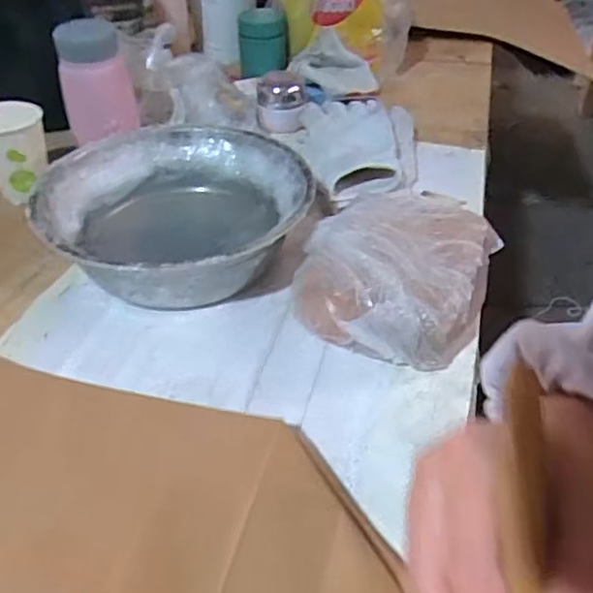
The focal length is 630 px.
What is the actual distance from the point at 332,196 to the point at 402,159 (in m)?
0.106

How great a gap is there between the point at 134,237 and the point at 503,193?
5.024 feet

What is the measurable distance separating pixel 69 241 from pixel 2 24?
380 millimetres

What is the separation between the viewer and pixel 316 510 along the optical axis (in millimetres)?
342

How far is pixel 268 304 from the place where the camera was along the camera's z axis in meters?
0.525

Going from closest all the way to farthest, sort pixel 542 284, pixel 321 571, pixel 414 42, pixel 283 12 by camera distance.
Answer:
pixel 321 571 < pixel 283 12 < pixel 414 42 < pixel 542 284

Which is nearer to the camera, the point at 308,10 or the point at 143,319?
the point at 143,319

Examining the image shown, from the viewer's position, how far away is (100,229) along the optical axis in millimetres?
557

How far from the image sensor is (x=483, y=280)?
0.491 meters

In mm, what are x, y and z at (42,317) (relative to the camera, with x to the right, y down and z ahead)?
(-207, 17, 515)

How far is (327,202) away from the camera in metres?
0.632

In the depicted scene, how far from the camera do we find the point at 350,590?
30.6cm

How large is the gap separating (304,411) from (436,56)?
71.8 cm

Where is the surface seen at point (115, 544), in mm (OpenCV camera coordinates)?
(-94, 129, 330)

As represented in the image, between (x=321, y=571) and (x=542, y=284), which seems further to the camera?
(x=542, y=284)

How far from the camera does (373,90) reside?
2.788ft

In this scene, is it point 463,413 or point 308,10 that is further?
point 308,10

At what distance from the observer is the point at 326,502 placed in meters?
0.348

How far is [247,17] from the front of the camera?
816 mm

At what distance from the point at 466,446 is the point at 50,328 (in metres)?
0.385

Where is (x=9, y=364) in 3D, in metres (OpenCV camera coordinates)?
(-0.209, 0.050, 0.461)

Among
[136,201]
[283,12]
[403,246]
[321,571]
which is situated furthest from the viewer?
[283,12]

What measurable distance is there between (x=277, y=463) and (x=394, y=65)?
68.7cm
